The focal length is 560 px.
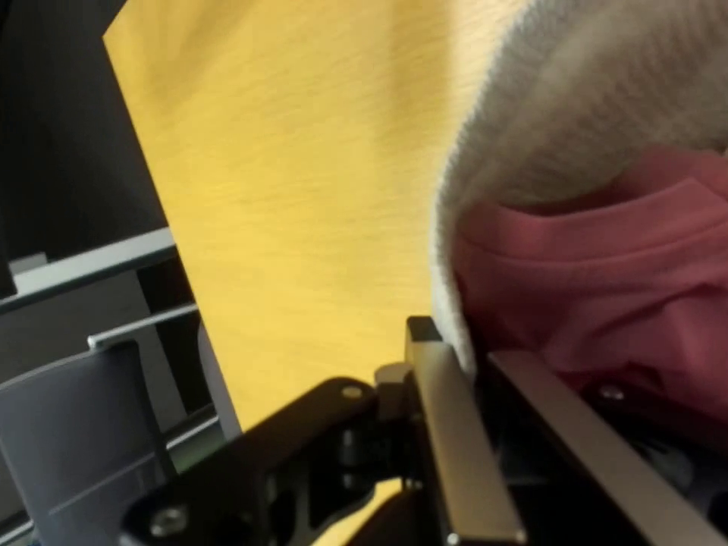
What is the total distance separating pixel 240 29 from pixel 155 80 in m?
0.14

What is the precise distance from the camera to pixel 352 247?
0.35 m

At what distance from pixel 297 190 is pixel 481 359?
0.816 feet

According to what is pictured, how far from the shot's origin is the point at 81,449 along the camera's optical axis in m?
1.02

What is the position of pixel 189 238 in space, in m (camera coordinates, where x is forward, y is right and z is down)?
(0.527, -0.168, -0.033)

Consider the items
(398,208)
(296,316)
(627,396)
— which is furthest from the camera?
(296,316)

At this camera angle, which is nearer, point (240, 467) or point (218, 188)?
point (240, 467)

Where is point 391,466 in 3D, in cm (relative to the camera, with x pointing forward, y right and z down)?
(12.2, 0.6, 4.3)

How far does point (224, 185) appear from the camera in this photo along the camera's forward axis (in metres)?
0.44

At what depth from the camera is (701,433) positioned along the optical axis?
110 mm

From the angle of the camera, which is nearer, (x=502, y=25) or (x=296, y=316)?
(x=502, y=25)

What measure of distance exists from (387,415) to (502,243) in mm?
66

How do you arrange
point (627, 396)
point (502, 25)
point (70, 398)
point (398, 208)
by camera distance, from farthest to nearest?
point (70, 398) > point (398, 208) > point (502, 25) > point (627, 396)

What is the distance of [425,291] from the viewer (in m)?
0.31

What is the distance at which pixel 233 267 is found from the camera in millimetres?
480

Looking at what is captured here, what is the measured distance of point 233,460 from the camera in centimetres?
9.4

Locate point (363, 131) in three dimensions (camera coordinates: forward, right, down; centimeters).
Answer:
(30.4, 0.0, -7.7)

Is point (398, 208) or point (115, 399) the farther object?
point (115, 399)

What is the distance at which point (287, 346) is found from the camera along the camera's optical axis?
0.46 metres

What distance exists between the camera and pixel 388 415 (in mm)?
120

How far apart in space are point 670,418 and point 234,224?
38.0 centimetres

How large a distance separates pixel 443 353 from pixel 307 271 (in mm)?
263

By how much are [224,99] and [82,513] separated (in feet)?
3.10
